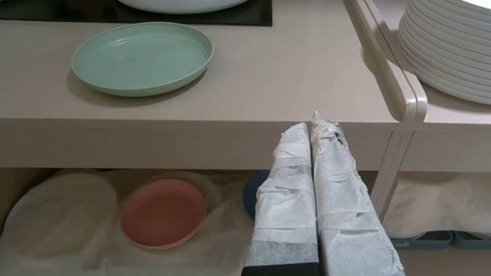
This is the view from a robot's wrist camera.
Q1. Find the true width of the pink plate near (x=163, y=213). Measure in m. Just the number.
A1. 0.196

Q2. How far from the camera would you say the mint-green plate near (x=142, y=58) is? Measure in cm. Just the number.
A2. 50.3

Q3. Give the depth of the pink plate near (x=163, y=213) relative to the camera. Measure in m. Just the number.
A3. 0.792

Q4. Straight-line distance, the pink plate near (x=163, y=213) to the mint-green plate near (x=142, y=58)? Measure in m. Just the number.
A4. 0.415

